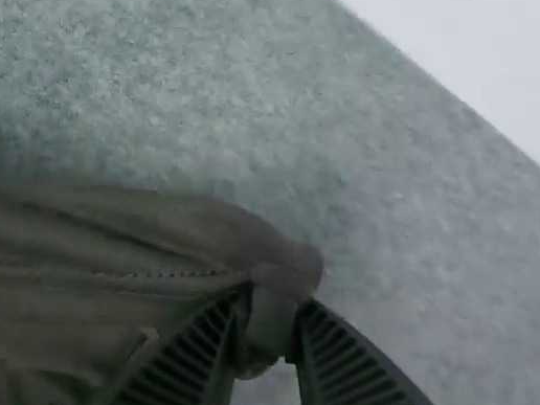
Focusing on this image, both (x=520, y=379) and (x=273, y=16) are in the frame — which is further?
(x=520, y=379)

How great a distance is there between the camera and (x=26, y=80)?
292 mm

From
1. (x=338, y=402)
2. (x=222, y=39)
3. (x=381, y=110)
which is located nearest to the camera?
(x=338, y=402)

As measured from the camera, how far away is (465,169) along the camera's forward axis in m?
0.46

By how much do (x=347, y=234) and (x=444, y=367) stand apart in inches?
5.88

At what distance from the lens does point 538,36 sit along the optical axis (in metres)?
0.41

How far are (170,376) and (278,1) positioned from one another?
35.6cm

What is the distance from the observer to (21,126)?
286 mm

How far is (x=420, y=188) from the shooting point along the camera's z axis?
0.42 m

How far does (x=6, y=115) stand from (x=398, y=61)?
0.32 metres

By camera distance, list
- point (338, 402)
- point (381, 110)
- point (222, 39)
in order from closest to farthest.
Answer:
point (338, 402)
point (222, 39)
point (381, 110)

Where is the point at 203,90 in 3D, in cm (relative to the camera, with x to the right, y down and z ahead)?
(-4.7, -8.0, 34.3)

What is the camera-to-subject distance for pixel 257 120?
1.177ft

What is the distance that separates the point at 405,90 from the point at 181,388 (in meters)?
0.40

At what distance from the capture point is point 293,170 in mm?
366

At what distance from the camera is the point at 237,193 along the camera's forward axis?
340mm

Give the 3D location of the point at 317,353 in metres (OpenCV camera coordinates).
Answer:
(0.011, 0.034, 0.104)

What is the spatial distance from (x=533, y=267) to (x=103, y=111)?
0.44 meters

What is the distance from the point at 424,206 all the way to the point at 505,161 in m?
0.14

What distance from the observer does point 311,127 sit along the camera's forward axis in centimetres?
38.0

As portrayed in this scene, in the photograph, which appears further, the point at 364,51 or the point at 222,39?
the point at 364,51

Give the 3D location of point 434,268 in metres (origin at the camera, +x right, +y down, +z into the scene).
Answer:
(0.149, 0.059, 0.416)

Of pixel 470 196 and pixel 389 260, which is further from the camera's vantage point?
pixel 470 196
